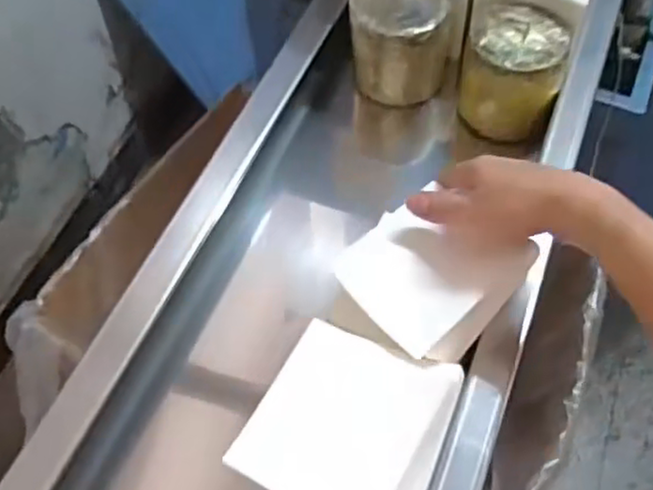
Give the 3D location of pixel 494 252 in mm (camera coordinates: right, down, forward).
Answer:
(118, 5, 466)

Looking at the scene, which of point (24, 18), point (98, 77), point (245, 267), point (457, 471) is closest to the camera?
point (457, 471)

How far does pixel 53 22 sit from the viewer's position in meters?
1.520

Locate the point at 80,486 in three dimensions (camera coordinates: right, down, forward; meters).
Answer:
(-0.179, 0.178, 0.507)

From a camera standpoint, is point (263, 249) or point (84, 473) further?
point (263, 249)

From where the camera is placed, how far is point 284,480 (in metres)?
0.427

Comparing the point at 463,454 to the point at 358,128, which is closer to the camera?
the point at 463,454

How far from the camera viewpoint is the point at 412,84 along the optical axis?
68.8cm

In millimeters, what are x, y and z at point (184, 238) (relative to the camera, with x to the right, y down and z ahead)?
(-116, -4, 581)

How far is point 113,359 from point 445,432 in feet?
0.835

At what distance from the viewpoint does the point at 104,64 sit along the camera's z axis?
5.507ft

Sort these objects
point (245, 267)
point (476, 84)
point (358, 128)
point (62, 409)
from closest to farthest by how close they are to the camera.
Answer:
1. point (62, 409)
2. point (476, 84)
3. point (358, 128)
4. point (245, 267)

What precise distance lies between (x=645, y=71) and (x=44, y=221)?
1288mm

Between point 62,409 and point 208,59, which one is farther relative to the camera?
point 208,59

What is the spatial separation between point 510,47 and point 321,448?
400 millimetres

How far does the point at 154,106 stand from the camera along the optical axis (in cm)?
201.2

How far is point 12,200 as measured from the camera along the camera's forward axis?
4.925 feet

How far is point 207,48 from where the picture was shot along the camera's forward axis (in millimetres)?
1723

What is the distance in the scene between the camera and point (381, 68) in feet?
2.238

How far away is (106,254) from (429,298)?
0.489 meters

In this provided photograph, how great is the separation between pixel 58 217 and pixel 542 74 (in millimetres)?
1322

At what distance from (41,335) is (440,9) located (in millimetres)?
548

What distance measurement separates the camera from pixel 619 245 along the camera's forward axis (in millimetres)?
390
